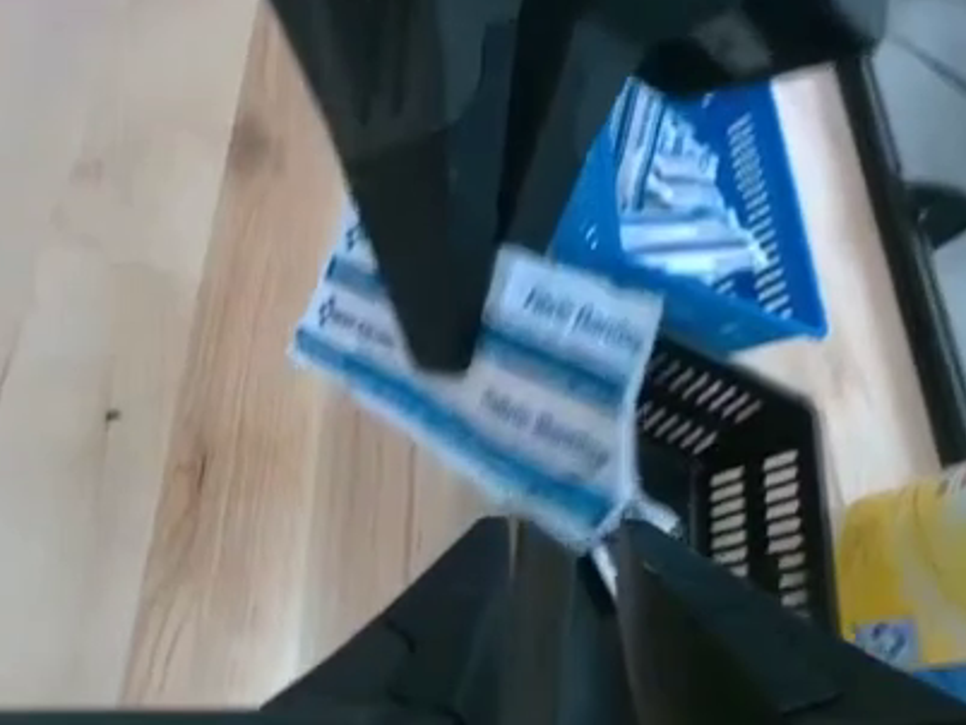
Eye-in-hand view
Input: What move in the plane normal to the approach direction makes the tool tip face the white-and-blue strip packet at pixel [525, 421] head-on? Answer in mm.
Output: The offset is 6 millimetres left and 18 millimetres up.
